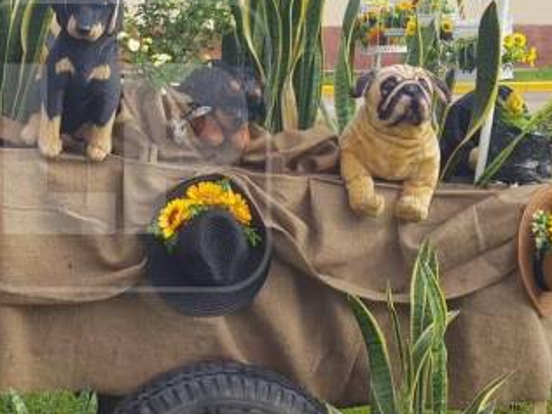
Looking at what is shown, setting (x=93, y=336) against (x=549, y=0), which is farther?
(x=549, y=0)

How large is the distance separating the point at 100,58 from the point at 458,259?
107 centimetres

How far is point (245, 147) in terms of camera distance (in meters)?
3.29

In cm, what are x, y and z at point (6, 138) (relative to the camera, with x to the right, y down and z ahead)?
(-70, -18, 314)

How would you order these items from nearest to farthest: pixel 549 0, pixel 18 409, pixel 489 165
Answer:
pixel 18 409
pixel 489 165
pixel 549 0

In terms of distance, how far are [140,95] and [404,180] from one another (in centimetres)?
75

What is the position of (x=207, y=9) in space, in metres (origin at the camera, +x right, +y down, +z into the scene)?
(-0.19, -0.56, 3.46)

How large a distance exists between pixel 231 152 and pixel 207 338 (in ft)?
1.65

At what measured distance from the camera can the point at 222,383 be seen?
3.03m

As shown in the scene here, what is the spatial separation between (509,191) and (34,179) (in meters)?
1.26

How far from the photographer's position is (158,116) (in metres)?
3.34

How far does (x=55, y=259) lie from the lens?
9.96 ft

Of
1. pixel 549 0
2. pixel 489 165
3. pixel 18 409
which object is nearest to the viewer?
pixel 18 409

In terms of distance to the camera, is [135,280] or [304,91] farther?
[304,91]

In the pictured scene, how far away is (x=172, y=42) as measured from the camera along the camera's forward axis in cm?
348

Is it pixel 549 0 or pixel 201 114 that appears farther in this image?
pixel 549 0

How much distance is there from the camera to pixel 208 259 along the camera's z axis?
2.98m

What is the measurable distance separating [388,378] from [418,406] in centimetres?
12

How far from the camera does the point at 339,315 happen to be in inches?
128

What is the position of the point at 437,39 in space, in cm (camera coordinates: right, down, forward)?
(49, -52, 386)

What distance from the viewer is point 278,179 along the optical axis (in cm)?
321

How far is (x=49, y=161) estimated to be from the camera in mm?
3066

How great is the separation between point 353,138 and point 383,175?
0.12m
